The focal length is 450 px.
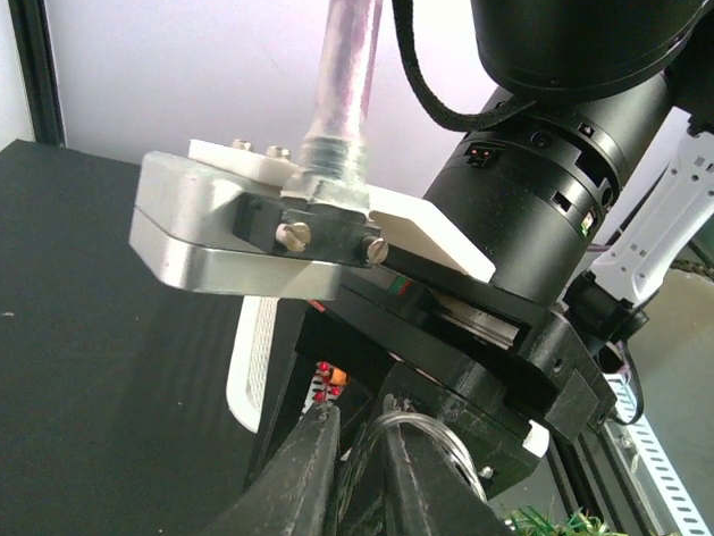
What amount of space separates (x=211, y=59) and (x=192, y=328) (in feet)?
1.334

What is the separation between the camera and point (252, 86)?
673mm

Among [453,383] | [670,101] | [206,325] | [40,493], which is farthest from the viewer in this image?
[206,325]

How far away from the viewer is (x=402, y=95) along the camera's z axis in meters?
0.688

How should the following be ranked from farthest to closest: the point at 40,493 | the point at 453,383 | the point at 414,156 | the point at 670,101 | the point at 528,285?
the point at 414,156, the point at 40,493, the point at 670,101, the point at 528,285, the point at 453,383

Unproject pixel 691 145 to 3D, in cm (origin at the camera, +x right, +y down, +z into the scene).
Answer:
(30.3, -11.0, 39.7)

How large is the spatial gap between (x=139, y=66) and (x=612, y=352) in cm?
80.0

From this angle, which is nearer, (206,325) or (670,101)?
(670,101)

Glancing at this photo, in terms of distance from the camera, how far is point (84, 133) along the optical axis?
0.708m

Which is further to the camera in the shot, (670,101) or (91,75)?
(91,75)

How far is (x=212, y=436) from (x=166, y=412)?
0.048 m

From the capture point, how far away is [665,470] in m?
0.502

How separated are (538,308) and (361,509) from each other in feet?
0.212

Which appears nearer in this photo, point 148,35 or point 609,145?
point 609,145

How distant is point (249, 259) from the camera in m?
0.083

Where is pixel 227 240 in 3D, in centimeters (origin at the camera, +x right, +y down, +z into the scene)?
(-2.3, -0.5, 8.0)

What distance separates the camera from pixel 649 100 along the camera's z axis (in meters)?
0.139

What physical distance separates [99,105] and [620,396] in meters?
0.855

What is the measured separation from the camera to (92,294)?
47.1cm

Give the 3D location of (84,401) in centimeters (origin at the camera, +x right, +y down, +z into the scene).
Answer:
(-23.7, 11.6, 38.6)

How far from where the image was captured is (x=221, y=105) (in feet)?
2.259

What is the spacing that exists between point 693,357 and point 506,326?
0.775 metres

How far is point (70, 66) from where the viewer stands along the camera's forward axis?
0.644 metres
